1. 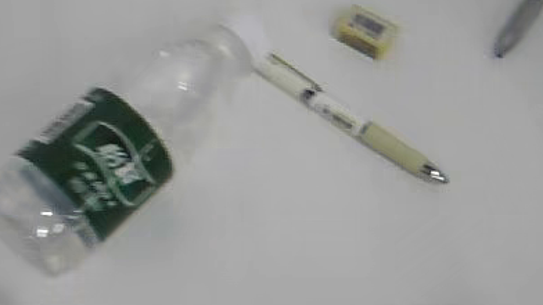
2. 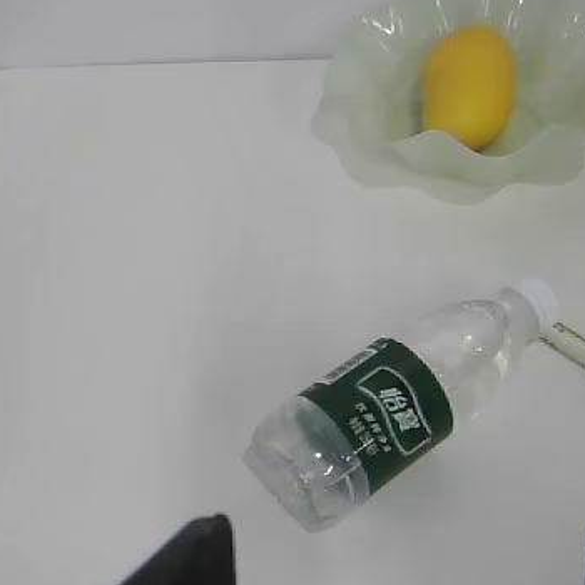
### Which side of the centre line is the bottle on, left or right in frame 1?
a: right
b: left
b

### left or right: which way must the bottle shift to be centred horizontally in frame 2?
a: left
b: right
a

